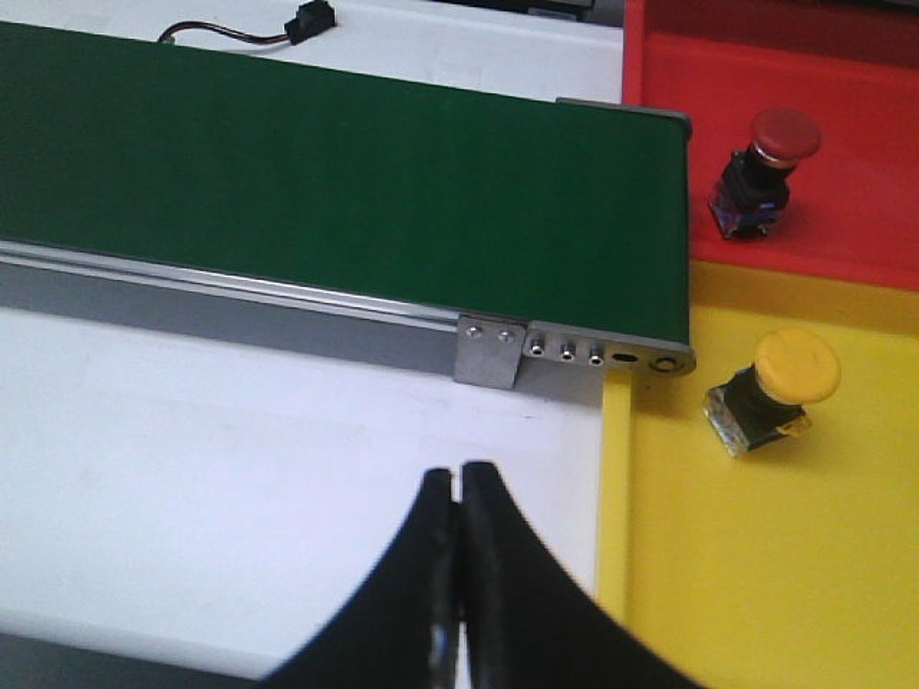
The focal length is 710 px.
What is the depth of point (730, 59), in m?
0.540
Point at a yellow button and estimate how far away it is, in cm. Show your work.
Pixel: (796, 365)
Edge pixels: (756, 371), (837, 360)
Span in the image = √((837 − 756)² + (371 − 360)²) = 82 px
Real span ≈ 3.7 cm
Distance from the camera = focal length × real span ÷ span in the image = 710 × 3.7 ÷ 82 = 32.0 cm
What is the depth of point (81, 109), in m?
0.390
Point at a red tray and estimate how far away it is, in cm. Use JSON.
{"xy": [720, 61], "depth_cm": 53.9}
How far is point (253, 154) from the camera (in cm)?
38.0
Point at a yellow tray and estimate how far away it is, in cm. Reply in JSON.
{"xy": [764, 567], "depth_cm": 35.0}
